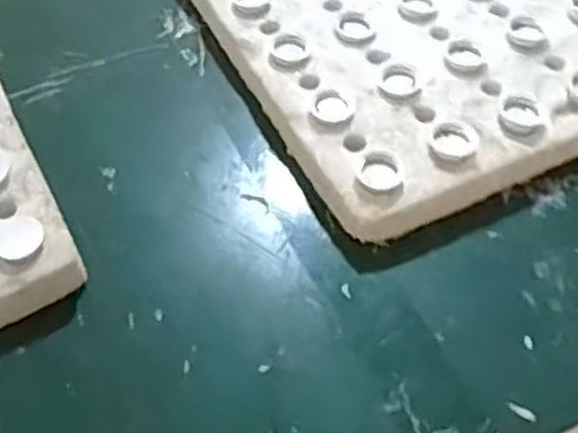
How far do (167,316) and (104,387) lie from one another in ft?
0.208

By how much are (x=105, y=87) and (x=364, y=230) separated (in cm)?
26.9

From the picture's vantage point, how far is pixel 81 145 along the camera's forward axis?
1.954 feet

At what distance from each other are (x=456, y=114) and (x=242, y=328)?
0.231m

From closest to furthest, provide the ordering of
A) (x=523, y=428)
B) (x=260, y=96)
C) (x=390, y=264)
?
(x=523, y=428) → (x=390, y=264) → (x=260, y=96)

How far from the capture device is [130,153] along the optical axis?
59.5 cm

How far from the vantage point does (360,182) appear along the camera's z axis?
1.776ft

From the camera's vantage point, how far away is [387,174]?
1.755 feet

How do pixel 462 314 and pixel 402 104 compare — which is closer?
pixel 462 314

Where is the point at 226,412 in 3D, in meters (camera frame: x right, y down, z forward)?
(-0.041, 0.124, 0.480)

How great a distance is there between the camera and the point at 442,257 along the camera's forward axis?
54.7 centimetres

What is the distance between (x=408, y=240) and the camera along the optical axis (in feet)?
1.816

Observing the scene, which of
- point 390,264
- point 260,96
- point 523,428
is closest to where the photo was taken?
point 523,428

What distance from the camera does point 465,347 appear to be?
51.1cm

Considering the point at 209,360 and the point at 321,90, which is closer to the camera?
the point at 209,360

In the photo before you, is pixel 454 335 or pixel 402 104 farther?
pixel 402 104

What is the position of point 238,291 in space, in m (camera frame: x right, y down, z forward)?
(-0.036, 0.052, 0.526)

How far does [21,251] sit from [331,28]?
1.034 feet

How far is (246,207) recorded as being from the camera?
1.857ft

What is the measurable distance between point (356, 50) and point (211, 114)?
0.131m

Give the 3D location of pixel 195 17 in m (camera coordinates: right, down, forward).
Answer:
(-0.088, -0.189, 0.687)

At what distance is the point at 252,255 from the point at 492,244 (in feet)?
0.570

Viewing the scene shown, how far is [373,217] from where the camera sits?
20.95 inches
